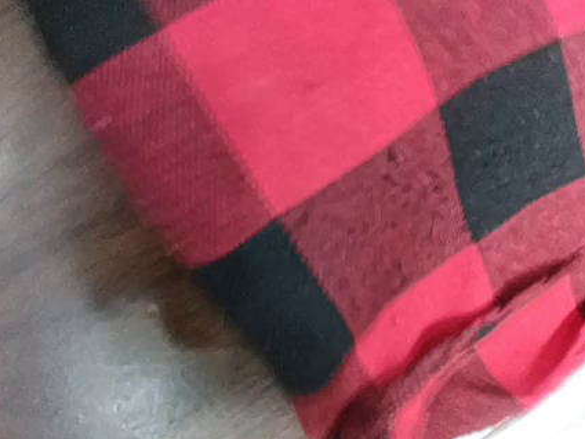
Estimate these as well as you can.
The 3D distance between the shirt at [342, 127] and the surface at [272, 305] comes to 1.7 in.
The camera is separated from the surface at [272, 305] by 4.1 in.
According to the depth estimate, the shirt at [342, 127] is 3.7 in from the camera.
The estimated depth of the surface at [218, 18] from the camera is 3.2 in.
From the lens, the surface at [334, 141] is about 3.8 in away.
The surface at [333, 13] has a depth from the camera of 3.4 in.
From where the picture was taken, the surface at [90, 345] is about 4.0 in away.
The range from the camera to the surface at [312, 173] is 3.8 in.
